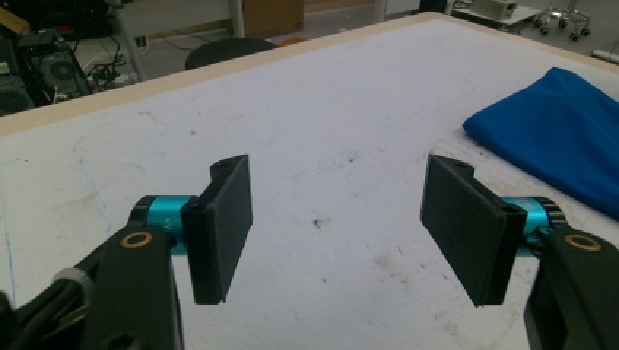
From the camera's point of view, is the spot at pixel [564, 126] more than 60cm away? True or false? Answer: False.
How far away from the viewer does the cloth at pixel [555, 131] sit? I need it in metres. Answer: 0.310m.
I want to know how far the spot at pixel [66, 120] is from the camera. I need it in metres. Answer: 0.310m.
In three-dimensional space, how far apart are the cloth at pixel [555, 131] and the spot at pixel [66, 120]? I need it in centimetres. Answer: 48.3cm.
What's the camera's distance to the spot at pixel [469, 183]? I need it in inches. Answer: 3.4in.
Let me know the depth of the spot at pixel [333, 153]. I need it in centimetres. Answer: 28.3cm.
